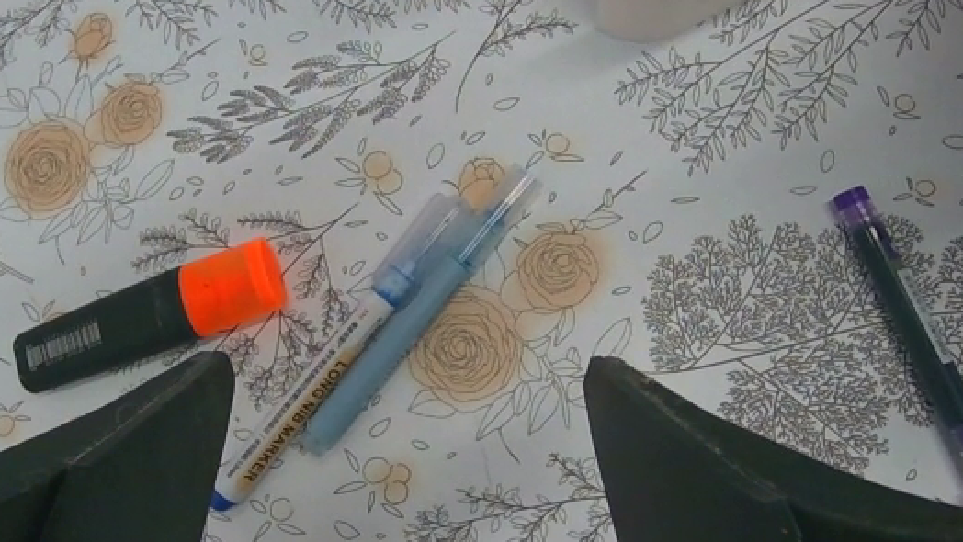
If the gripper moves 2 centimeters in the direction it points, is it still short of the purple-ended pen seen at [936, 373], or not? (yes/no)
Yes
